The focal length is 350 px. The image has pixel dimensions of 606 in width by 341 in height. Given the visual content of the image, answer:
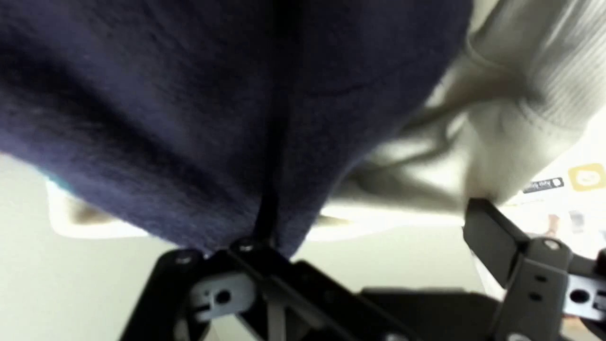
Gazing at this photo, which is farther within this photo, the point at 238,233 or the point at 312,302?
the point at 238,233

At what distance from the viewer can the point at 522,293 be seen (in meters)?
0.085

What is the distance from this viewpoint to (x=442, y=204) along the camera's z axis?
16.7 centimetres

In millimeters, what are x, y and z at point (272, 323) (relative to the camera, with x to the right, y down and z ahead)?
(-9, 43, 98)

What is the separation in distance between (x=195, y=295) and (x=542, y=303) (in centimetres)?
8.9

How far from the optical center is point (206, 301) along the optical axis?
110 mm

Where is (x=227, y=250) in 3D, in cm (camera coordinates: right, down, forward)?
(-2.6, 2.6, 11.5)

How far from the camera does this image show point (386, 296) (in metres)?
0.094

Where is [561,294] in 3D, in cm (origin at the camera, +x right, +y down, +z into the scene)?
(6.3, 3.0, 8.6)

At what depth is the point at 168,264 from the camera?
10.4 centimetres

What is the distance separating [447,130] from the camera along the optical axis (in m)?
0.163

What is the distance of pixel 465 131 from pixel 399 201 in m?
0.044

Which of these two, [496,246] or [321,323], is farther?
[496,246]

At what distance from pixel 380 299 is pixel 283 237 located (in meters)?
0.063

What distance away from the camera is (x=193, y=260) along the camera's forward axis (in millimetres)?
105

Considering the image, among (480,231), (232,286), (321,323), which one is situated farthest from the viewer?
(480,231)

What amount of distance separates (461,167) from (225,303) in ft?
0.395

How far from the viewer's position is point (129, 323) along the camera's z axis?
3.24 inches

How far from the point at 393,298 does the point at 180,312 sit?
2.16 inches

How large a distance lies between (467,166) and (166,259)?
0.442ft

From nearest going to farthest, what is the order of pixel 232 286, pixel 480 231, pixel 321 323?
1. pixel 321 323
2. pixel 232 286
3. pixel 480 231

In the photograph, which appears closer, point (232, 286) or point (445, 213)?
point (232, 286)

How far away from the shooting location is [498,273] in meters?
0.132
